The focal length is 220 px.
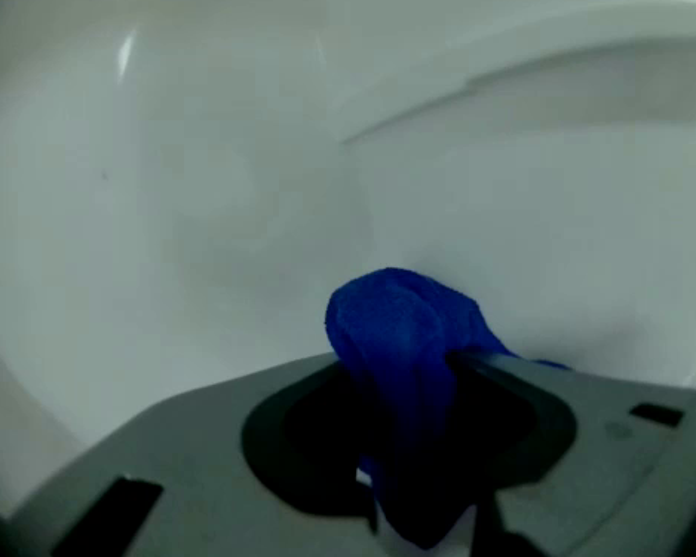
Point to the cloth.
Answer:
[401, 337]

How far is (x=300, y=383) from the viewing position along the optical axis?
0.234 feet

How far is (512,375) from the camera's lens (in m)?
0.058

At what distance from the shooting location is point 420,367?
8.1 cm

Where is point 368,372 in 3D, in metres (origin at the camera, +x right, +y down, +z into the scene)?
(0.007, 0.035, 0.083)

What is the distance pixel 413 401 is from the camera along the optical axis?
0.082 meters

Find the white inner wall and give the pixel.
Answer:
(368, 126)

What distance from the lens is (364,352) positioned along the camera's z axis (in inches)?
3.25

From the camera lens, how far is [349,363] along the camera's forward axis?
0.280ft

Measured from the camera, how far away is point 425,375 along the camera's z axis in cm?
8.1

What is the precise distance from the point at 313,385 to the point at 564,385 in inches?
2.99

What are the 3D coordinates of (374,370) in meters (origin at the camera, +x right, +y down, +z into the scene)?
(0.009, 0.034, 0.082)

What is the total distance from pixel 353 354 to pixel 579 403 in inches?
2.86

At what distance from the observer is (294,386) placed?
2.73 inches
